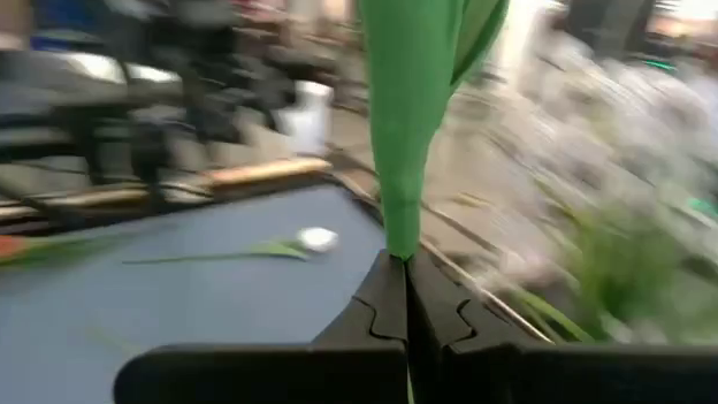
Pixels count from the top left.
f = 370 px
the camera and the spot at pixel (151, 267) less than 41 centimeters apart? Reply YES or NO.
NO
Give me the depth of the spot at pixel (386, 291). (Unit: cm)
7.7 centimeters
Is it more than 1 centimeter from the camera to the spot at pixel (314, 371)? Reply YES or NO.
YES
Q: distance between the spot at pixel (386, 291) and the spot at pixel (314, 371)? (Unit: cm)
4.4 centimeters
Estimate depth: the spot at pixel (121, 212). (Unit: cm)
68.1 centimeters
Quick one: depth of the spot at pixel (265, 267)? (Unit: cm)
59.1 centimeters
